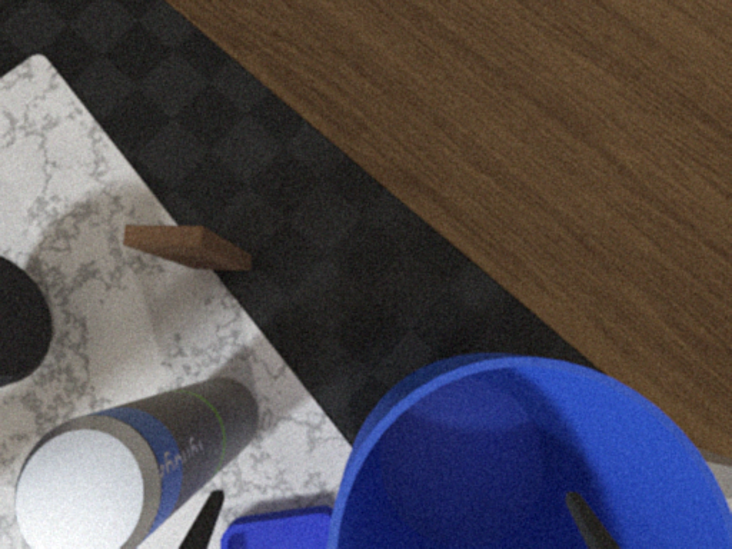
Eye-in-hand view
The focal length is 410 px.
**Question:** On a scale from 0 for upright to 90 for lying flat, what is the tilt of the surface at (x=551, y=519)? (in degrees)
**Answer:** 19

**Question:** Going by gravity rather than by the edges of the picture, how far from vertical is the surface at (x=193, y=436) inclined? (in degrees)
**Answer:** 0

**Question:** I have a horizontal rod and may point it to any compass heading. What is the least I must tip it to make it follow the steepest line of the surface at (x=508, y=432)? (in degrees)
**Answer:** 0

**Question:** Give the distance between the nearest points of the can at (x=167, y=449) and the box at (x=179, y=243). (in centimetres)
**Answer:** 7.3

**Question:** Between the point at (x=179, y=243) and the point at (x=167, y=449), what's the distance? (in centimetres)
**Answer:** 9.7

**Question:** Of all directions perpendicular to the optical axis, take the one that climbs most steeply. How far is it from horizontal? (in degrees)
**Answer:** 8

